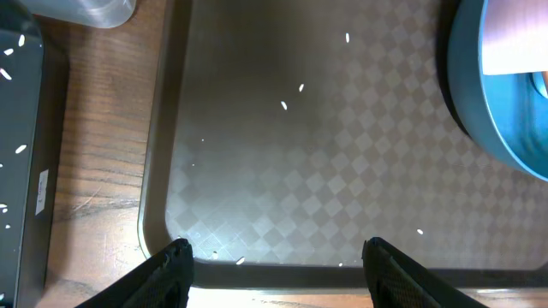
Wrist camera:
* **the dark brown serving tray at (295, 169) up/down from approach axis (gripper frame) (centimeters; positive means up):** -2.7
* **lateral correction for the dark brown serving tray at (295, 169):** right
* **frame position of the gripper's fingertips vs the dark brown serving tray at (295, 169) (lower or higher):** lower
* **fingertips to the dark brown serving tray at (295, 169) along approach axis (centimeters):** 10.7
